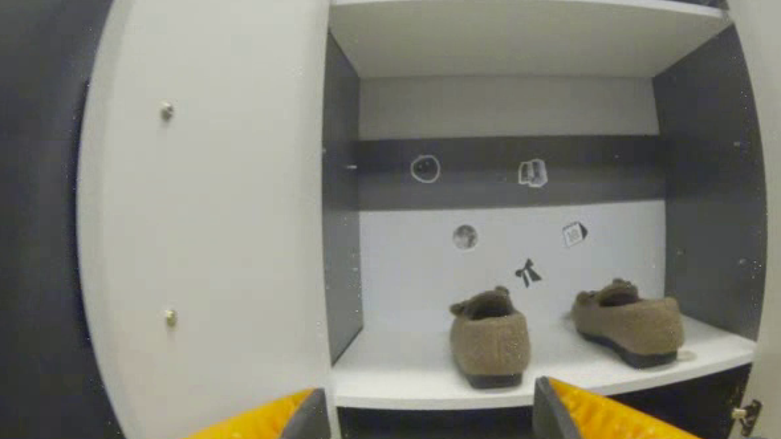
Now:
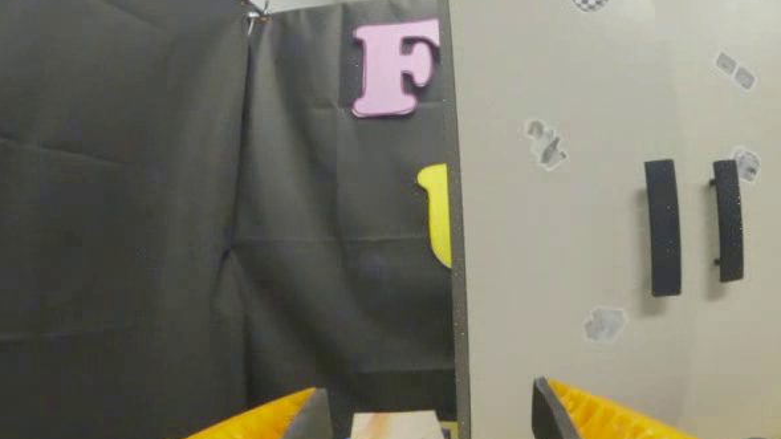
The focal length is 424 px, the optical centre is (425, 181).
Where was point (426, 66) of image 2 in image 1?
hidden
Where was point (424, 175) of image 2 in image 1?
hidden
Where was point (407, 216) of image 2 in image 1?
hidden
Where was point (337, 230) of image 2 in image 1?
hidden
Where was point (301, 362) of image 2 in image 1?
hidden
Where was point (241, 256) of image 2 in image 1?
hidden
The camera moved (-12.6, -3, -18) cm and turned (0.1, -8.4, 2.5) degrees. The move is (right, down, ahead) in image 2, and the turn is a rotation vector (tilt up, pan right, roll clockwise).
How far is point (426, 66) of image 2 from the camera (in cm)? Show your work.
Match in image 1: hidden, so can't triangulate
Estimated depth ≈ 129.8 cm
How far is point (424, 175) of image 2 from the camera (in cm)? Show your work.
Match in image 1: hidden, so can't triangulate
Estimated depth ≈ 122.9 cm
